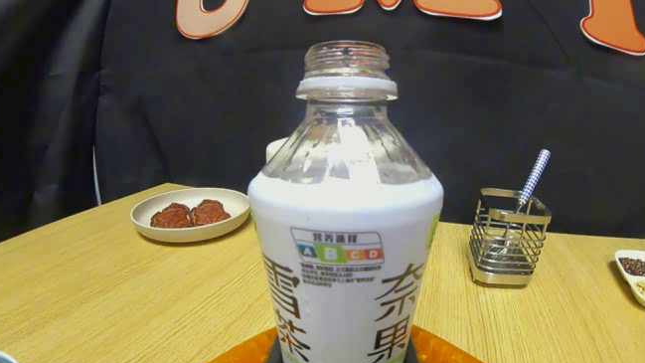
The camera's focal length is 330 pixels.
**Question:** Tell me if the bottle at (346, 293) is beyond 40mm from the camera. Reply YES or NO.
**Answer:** YES

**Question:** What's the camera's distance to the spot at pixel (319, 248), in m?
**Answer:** 0.078m

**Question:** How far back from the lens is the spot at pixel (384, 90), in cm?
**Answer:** 8.8cm

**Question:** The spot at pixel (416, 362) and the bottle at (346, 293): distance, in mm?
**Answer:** 53mm

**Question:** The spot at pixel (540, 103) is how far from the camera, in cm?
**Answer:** 40.7cm

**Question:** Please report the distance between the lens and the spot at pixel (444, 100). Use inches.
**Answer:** 18.2in

